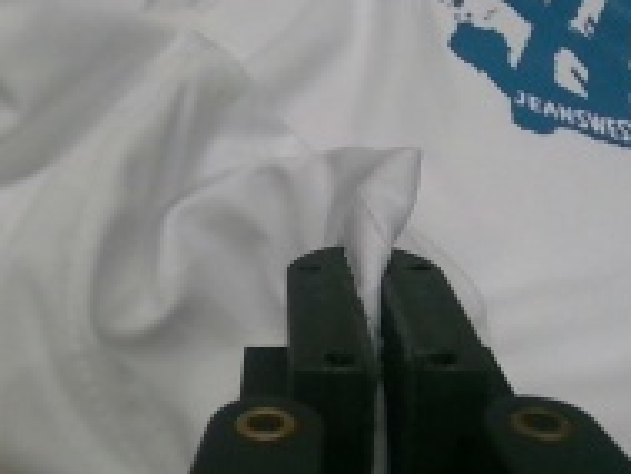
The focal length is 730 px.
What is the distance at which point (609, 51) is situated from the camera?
18.1cm

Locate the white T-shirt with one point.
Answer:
(358, 201)

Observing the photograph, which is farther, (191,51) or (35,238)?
(191,51)

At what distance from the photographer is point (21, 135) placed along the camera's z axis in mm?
126

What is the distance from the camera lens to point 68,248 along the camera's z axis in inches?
4.35

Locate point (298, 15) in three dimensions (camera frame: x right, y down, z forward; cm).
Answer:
(-0.4, -5.1, 17.0)

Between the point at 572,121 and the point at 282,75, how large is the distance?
67 mm

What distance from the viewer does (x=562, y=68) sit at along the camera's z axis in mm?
176

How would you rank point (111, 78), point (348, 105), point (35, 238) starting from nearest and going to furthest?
1. point (35, 238)
2. point (111, 78)
3. point (348, 105)

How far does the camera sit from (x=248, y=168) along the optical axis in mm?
132

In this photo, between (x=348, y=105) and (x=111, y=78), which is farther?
(x=348, y=105)

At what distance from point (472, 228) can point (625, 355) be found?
0.120 ft

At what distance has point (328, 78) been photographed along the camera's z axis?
16.3 centimetres

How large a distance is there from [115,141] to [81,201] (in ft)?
0.048

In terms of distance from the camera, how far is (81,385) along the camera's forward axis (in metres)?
0.099

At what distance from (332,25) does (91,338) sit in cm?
10.0

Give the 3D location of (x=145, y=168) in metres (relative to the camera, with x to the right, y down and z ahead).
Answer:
(-0.029, -0.012, 0.123)

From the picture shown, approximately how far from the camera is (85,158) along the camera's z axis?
124 millimetres
